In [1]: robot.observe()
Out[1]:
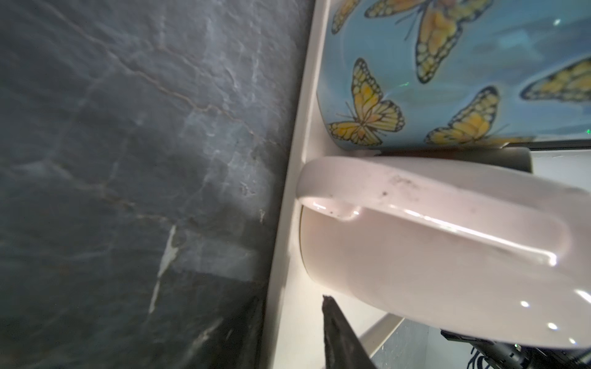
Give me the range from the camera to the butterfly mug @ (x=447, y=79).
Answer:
About 7.3 cm.
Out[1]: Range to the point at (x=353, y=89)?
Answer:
9.8 cm or so.
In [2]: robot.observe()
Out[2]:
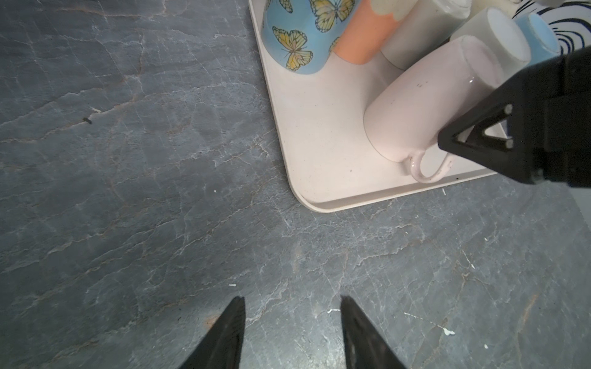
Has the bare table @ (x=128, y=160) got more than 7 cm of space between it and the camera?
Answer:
Yep.
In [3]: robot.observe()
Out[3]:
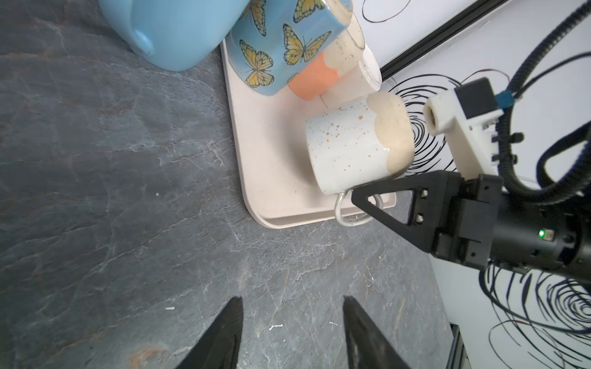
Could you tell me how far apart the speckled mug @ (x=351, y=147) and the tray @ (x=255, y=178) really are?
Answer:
They're about 9.7 cm apart.
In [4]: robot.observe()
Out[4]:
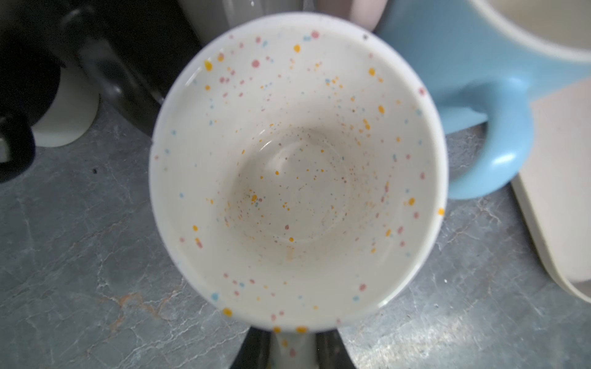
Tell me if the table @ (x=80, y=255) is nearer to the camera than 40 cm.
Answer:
Yep.
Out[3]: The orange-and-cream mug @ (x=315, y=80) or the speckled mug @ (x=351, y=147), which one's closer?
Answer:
The speckled mug, by the look of it.
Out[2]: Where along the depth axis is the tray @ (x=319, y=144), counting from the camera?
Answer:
Approximately 22.0 cm.
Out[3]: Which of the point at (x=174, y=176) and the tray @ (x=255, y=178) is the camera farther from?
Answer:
The tray @ (x=255, y=178).
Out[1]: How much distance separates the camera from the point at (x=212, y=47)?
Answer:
Roughly 7.3 cm.
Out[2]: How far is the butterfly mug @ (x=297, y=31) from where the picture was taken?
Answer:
19.3 cm, roughly.
